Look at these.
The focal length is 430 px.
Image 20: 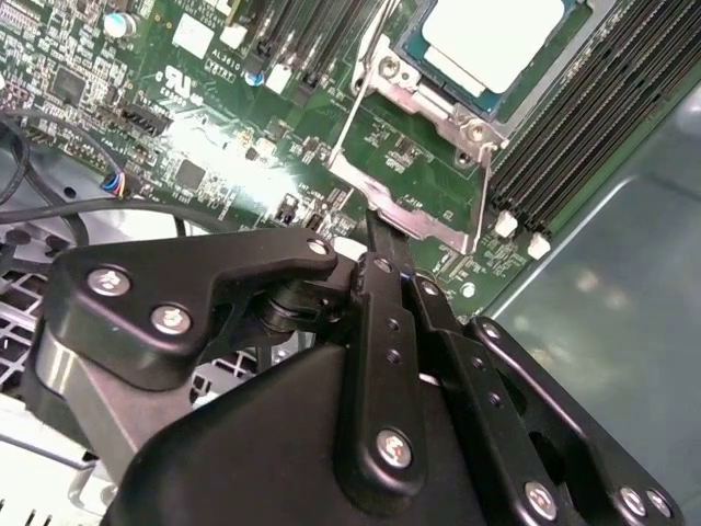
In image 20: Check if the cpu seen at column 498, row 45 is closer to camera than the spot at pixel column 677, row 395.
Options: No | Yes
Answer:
No
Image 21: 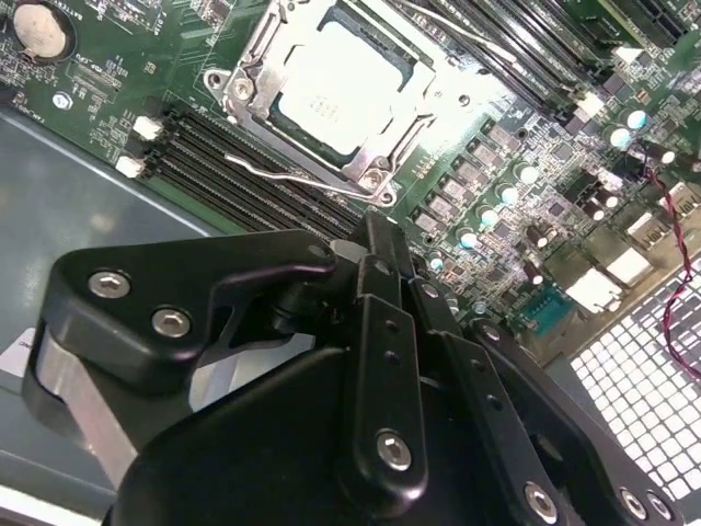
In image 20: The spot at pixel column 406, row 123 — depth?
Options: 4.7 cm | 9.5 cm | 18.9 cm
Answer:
18.9 cm
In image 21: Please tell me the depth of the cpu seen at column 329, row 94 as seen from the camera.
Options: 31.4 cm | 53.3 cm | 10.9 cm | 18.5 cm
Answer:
18.5 cm
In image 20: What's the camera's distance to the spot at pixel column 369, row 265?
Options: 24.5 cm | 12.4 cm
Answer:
12.4 cm
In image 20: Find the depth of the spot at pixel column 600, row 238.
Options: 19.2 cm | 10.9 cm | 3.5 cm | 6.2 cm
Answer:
19.2 cm
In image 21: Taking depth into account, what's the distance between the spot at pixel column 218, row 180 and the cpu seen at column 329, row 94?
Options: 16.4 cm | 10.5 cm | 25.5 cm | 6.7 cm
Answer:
6.7 cm
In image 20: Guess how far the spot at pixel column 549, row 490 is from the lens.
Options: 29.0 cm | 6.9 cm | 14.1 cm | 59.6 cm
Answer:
6.9 cm
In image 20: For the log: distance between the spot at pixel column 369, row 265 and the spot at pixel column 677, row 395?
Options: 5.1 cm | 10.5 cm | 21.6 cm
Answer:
10.5 cm
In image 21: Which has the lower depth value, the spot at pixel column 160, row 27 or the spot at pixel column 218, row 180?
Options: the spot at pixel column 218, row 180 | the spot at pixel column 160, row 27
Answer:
the spot at pixel column 160, row 27
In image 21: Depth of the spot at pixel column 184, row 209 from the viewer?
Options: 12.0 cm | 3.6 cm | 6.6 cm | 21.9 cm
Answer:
21.9 cm
